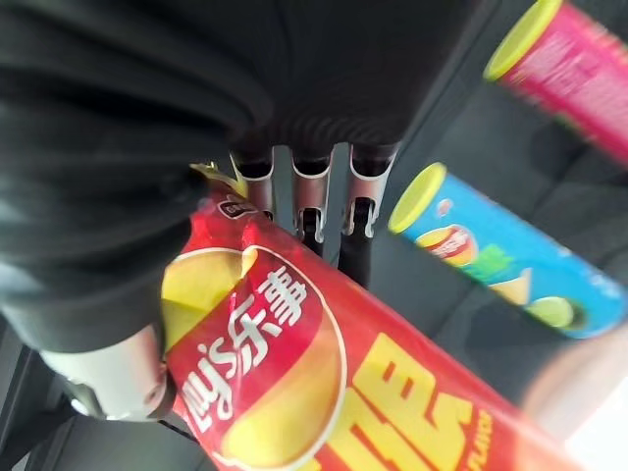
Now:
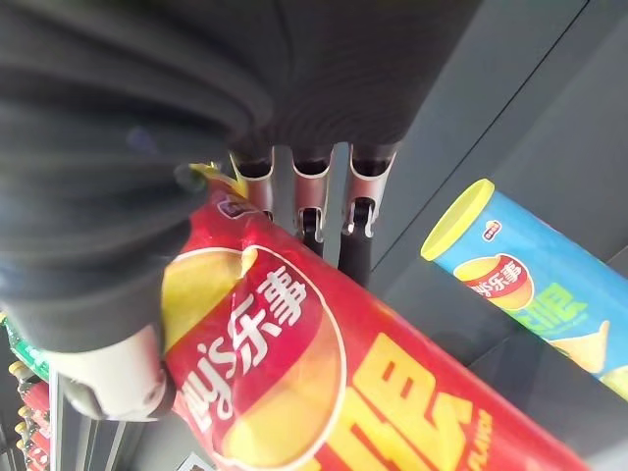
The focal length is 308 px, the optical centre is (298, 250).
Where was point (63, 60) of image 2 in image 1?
on the gripper
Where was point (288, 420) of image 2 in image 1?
moved
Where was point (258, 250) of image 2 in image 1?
moved
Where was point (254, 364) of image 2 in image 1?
moved
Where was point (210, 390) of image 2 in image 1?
moved
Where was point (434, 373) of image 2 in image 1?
on the gripper
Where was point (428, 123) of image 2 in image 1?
hidden
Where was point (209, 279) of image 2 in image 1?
moved
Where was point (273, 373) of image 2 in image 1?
moved
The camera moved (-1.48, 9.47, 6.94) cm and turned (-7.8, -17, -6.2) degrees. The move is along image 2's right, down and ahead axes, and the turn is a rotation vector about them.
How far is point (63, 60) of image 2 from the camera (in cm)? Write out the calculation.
Same point in image 1: it moves with the camera, so can't triangulate
Depth: about 3.9 cm
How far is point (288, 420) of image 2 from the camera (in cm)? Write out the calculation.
Same point in image 1: it moved, so can't triangulate
Depth: about 7.1 cm
